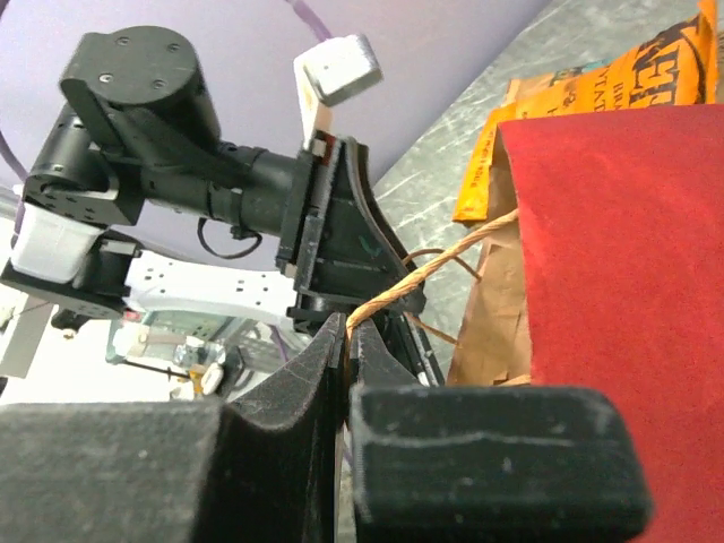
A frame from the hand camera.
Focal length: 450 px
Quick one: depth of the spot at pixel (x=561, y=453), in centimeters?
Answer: 3.6 centimeters
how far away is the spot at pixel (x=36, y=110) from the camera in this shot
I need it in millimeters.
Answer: 597 millimeters
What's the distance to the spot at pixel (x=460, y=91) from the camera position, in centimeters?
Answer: 71.3 centimeters
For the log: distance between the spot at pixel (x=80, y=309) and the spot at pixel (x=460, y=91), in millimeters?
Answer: 617 millimeters
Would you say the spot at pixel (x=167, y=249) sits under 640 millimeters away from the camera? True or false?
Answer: false
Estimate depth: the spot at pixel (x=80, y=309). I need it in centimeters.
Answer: 49.8 centimeters
